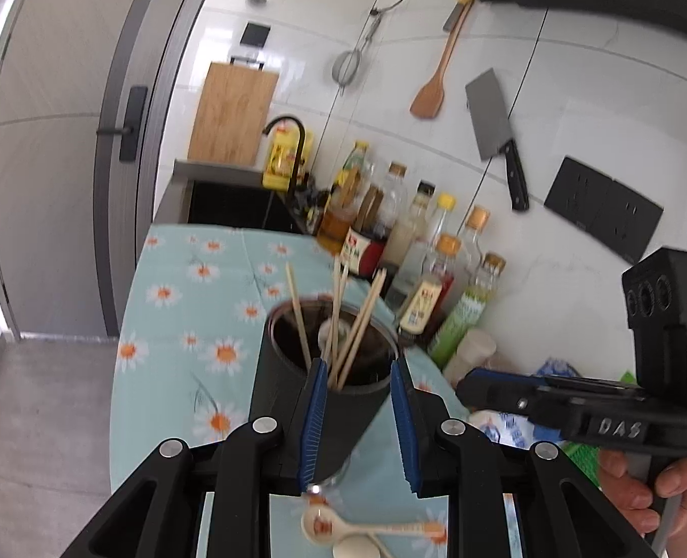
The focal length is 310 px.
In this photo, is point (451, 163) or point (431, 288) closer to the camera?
point (431, 288)

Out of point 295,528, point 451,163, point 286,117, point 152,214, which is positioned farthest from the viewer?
point 152,214

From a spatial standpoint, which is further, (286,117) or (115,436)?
(286,117)

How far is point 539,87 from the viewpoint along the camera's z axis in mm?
371

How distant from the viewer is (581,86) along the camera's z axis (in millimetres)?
301

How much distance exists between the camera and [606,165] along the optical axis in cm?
29.0

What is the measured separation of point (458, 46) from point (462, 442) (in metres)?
0.761

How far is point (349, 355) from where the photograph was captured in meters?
0.247

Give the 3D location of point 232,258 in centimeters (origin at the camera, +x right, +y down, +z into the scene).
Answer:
(-22.0, -4.1, 58.8)

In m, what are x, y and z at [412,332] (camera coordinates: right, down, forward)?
(0.113, 0.087, 0.496)

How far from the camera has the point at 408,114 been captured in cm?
67.6

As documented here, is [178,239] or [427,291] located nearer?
[427,291]

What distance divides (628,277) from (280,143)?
3.562 feet

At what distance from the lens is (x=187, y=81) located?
2.648 ft

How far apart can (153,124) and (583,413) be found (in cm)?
123.6

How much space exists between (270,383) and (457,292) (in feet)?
1.223

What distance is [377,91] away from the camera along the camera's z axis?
2.623ft

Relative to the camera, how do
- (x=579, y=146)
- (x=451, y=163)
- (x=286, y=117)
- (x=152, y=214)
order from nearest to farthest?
(x=579, y=146), (x=451, y=163), (x=286, y=117), (x=152, y=214)

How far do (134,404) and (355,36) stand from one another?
1.259 m

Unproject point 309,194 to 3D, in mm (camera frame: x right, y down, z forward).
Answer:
(-113, -277, 991)

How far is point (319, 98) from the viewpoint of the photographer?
102.7cm

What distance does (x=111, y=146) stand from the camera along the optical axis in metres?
0.813

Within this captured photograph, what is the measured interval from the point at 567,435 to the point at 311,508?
0.231 meters
